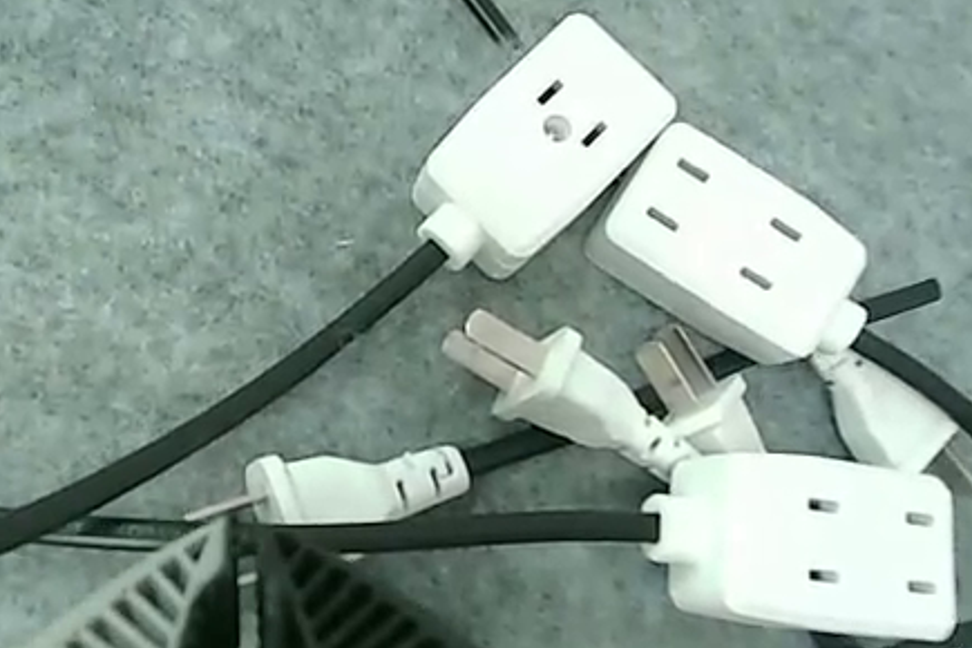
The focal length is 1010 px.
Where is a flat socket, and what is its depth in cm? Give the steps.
Pixel: (805, 544)
Endpoints: (792, 629), (811, 456)
Size in the image = √((811 - 792)² + (629 - 456)²) = 174 px
True size ≈ 3.0 cm
Depth = focal length · true size / size in the image = 1010 · 3.0 / 174 = 17.4 cm
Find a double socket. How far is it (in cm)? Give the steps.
Pixel: (727, 246)
Endpoints: (627, 183), (856, 331)
Size in the image = √((856 - 627)² + (331 - 183)²) = 273 px
True size ≈ 5.7 cm
Depth = focal length · true size / size in the image = 1010 · 5.7 / 273 = 21.1 cm
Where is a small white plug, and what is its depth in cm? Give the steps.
Pixel: (340, 490)
Endpoints: (250, 494), (471, 480)
Size in the image = √((471 - 250)² + (494 - 480)²) = 221 px
True size ≈ 4.1 cm
Depth = focal length · true size / size in the image = 1010 · 4.1 / 221 = 18.7 cm
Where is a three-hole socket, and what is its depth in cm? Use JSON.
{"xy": [555, 130], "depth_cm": 20.2}
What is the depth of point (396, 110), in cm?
21.8
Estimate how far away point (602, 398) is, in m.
0.184
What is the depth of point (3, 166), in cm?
18.8
